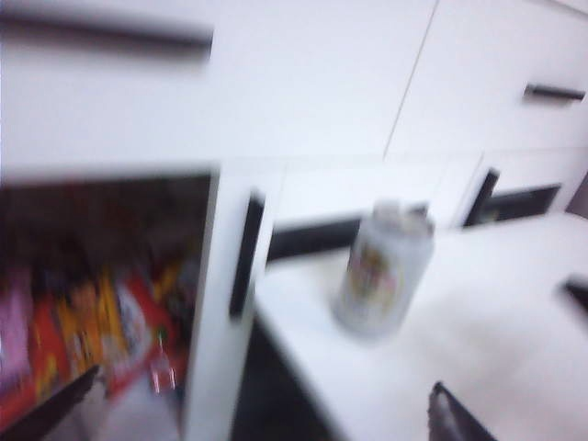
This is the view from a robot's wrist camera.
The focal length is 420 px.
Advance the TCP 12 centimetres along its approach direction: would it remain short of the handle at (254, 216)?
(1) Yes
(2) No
1
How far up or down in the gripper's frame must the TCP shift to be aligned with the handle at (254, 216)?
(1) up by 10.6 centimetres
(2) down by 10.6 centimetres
2
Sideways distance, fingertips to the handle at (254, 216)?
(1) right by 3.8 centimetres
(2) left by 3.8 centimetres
2
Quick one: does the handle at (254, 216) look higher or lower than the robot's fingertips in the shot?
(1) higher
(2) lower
1
